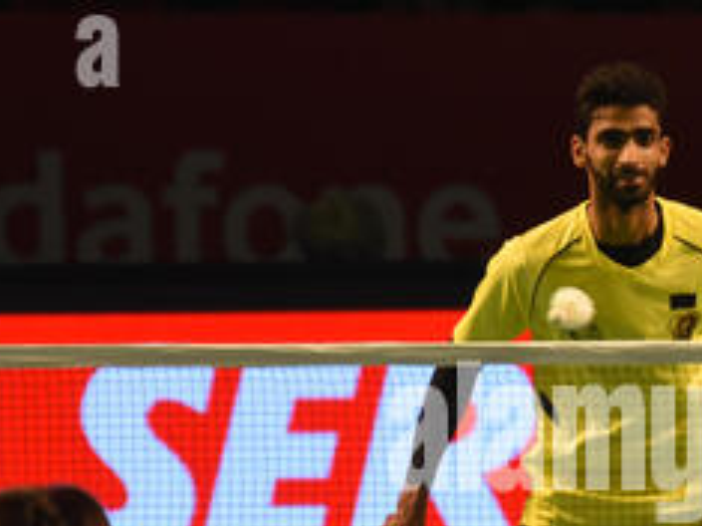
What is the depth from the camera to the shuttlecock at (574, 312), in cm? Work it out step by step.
Edges: (547, 310), (595, 310)
Actual size parallel to the image plane ≈ 12.8 cm
Size in pixels = 595 - 547 = 48 px
Focal length ≈ 5310 px
Depth = focal length * actual size / size in pixels = 5310 * 12.8 / 48 = 1416.0 cm
